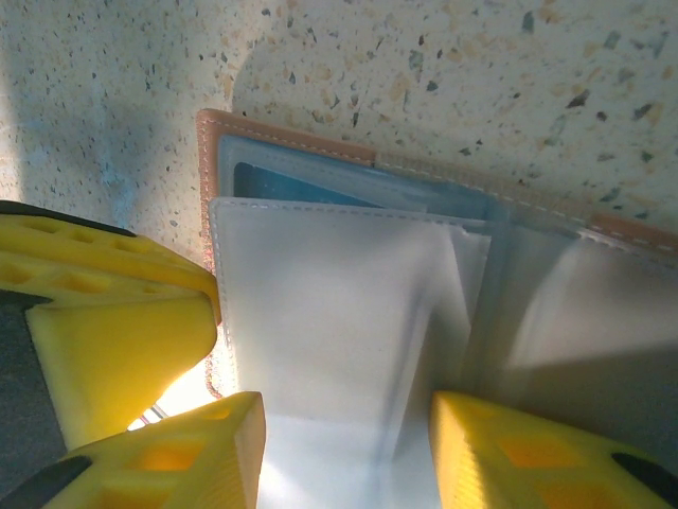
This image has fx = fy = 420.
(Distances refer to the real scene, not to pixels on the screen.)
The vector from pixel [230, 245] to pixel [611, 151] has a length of 8.5 centimetres.
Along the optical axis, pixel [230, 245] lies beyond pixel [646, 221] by 4.2 centimetres.
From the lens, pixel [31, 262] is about 9.0 centimetres away.
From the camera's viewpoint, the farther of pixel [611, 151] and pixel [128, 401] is pixel [128, 401].
